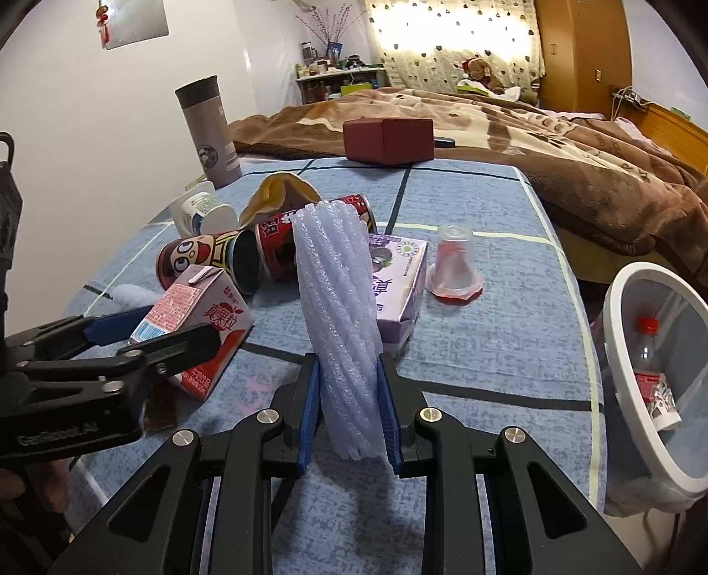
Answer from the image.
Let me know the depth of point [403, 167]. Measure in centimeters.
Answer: 36.4 cm
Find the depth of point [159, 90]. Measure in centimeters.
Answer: 82.2 cm
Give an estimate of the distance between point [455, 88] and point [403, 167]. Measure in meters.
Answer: 2.394 m
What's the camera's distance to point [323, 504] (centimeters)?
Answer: 10.0 cm
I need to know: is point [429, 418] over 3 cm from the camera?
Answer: yes
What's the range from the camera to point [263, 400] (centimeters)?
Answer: 14.5 cm
